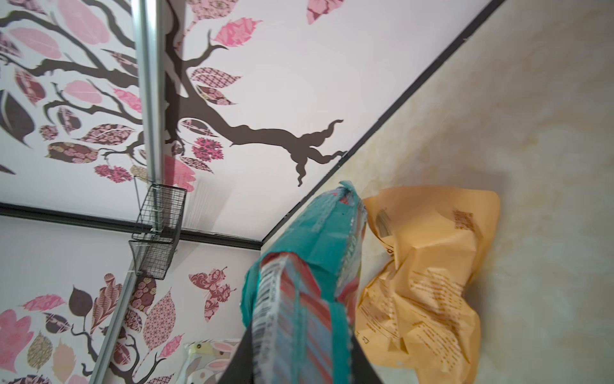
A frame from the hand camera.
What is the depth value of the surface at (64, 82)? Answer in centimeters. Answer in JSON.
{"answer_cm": 39.4}
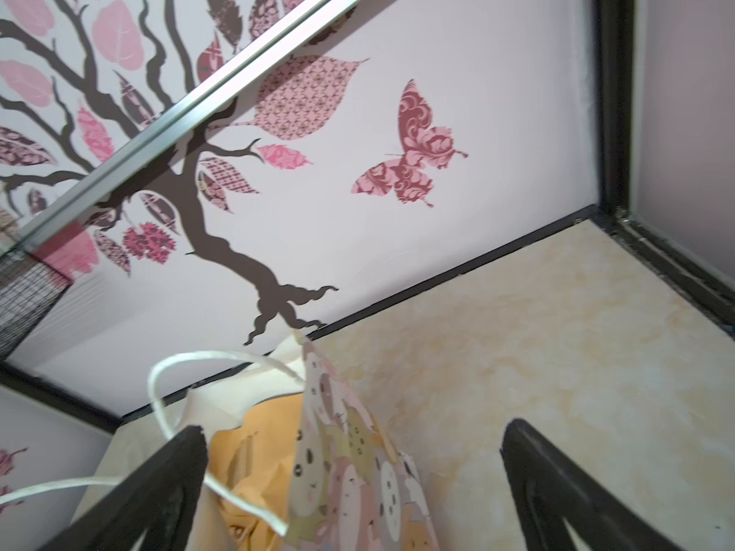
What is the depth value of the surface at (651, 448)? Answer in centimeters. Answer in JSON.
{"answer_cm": 31.0}
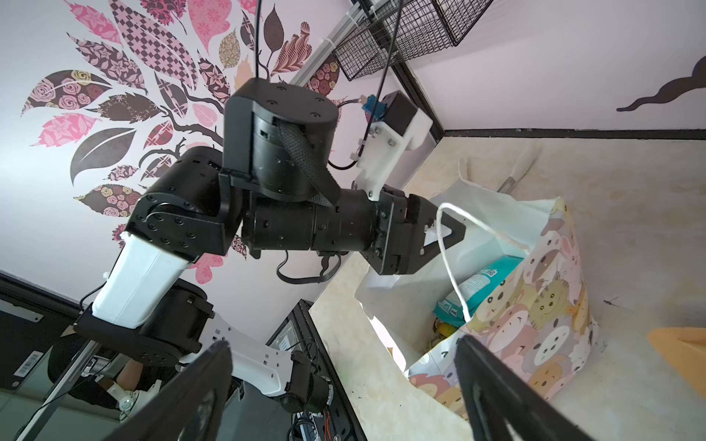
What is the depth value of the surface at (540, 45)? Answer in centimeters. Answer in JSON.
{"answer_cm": 49.0}
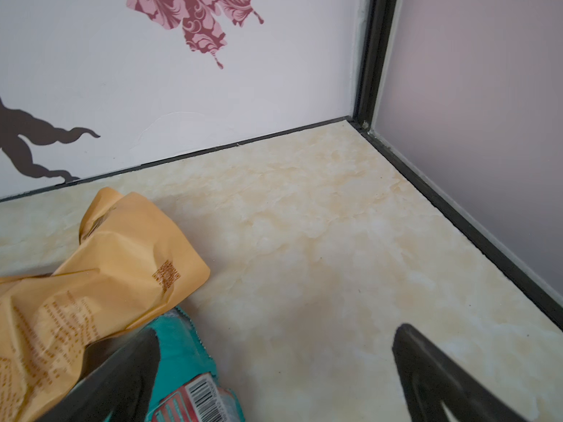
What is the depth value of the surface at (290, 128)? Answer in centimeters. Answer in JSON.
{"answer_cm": 49.5}
